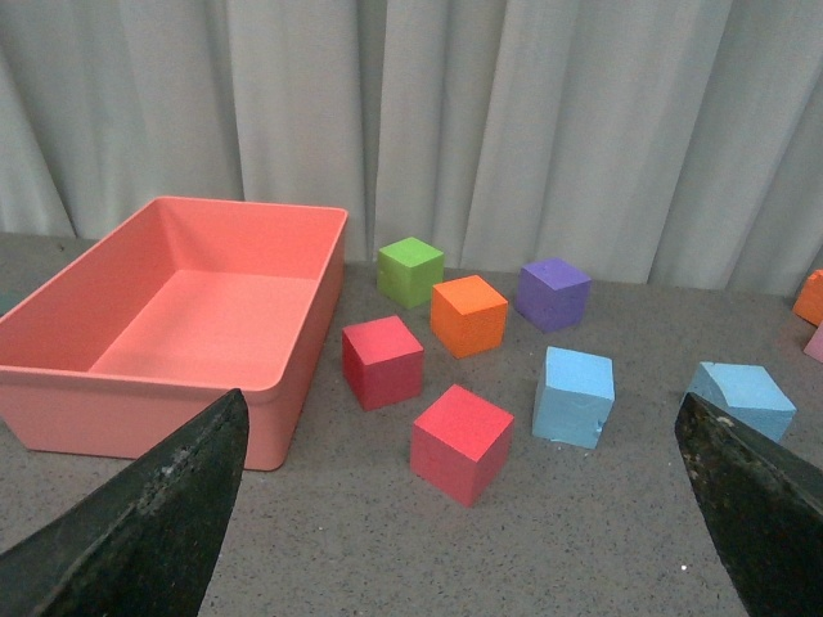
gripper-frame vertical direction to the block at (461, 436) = down
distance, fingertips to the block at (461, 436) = 30.2 cm
